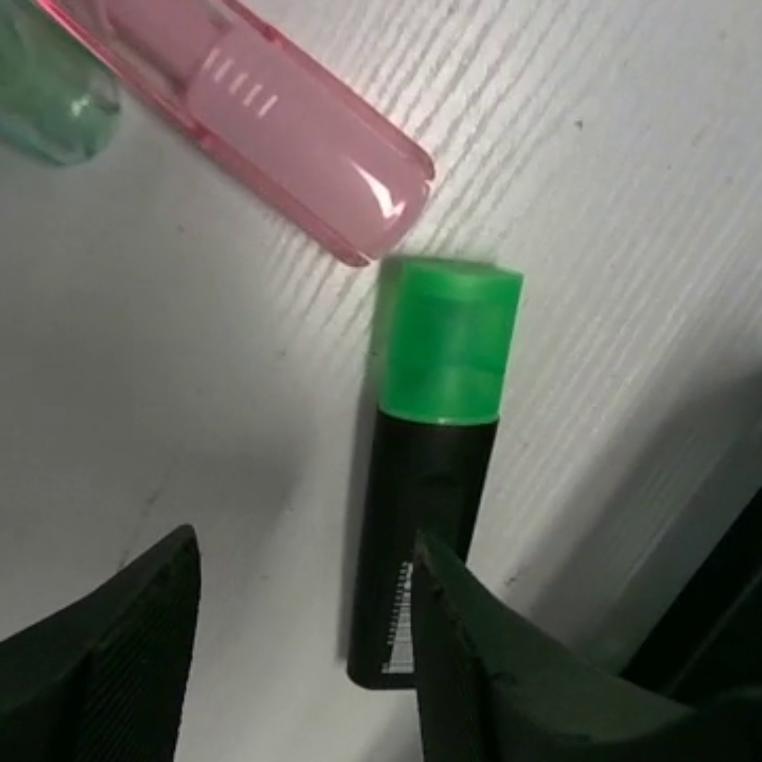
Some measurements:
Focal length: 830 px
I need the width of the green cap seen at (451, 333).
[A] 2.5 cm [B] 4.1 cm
A
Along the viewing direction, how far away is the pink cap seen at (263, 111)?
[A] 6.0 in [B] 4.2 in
A
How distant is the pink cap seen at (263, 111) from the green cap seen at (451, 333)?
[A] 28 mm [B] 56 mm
B
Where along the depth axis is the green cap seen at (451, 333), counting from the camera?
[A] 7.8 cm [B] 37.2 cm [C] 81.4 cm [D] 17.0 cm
D
